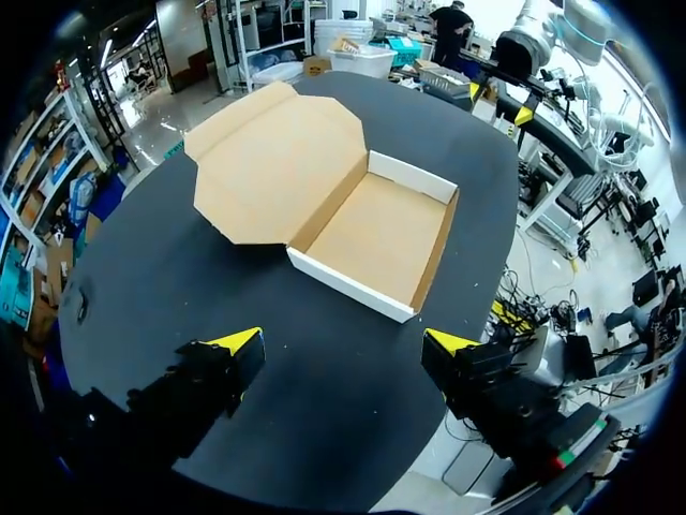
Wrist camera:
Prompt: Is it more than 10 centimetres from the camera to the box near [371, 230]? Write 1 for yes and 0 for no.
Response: 1

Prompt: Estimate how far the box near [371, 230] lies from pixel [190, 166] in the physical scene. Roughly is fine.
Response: 37 centimetres

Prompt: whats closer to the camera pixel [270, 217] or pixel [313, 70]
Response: pixel [270, 217]

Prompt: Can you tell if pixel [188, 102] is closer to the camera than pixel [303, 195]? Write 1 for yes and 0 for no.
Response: 0

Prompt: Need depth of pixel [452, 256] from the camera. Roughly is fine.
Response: 27 centimetres

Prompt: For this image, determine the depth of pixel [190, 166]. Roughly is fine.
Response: 35 centimetres

